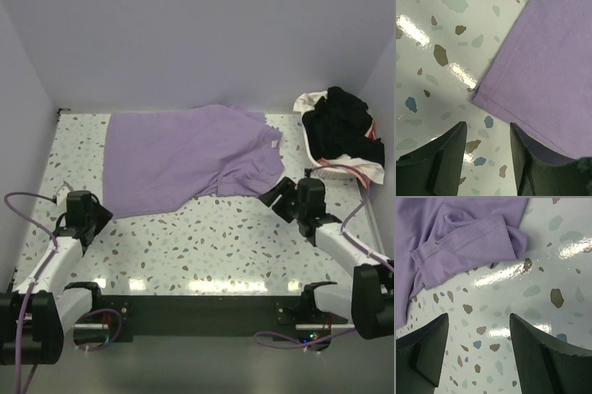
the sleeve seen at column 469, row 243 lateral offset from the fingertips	0.011 metres to the left
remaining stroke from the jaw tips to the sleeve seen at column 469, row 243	0.088 metres
